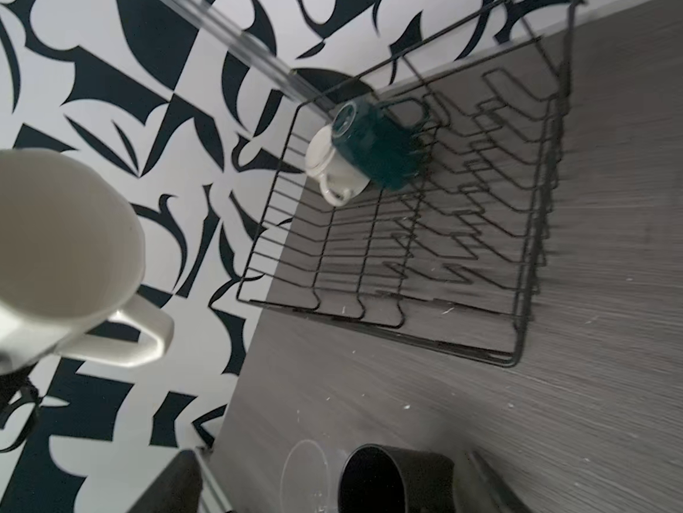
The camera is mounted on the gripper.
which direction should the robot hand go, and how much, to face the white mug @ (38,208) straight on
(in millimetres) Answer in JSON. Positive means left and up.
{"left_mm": 132, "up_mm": 24}
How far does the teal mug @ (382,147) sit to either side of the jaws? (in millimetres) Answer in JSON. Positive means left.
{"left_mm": -53}
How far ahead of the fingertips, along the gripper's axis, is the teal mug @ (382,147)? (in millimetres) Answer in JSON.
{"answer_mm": 428}
